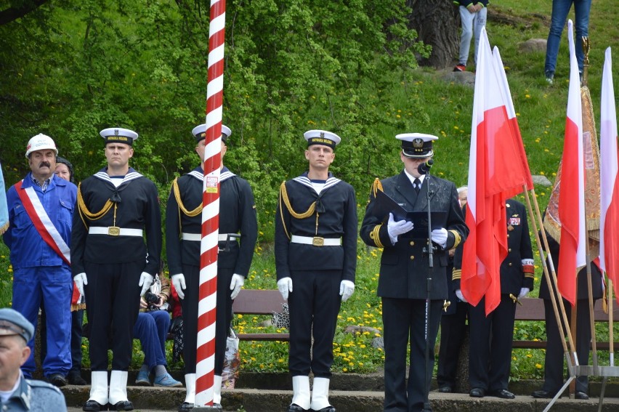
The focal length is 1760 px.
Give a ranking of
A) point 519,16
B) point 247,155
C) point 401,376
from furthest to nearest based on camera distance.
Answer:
point 519,16 → point 247,155 → point 401,376

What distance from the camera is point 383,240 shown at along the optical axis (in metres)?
13.6

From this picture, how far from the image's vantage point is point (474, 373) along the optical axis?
15530mm

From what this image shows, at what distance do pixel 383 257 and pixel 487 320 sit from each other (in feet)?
6.60

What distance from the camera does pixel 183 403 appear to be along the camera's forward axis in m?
13.9

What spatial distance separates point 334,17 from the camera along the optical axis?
23.5 metres

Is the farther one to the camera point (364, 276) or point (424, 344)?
point (364, 276)

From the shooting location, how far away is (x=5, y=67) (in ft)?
82.3

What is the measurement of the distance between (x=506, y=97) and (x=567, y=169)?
77 centimetres

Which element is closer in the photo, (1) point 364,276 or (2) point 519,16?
(1) point 364,276

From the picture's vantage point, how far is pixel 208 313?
1245 centimetres

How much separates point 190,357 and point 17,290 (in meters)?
2.15

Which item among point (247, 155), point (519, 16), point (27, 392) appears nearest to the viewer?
point (27, 392)

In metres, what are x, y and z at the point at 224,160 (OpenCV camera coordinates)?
(-1.01, -0.55, 21.06)

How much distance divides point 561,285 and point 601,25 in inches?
1150

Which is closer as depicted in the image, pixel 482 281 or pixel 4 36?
pixel 482 281

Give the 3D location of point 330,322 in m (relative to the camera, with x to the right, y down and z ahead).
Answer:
(0.17, 0.95, 14.35)

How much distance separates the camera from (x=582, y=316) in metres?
15.7

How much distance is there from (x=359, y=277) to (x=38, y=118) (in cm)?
568

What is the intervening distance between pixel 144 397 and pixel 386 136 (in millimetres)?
17032

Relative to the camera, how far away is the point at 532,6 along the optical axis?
1826 inches

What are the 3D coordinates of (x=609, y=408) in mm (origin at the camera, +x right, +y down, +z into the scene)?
(2581, 1735, 15150)

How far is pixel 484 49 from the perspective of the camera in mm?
14284
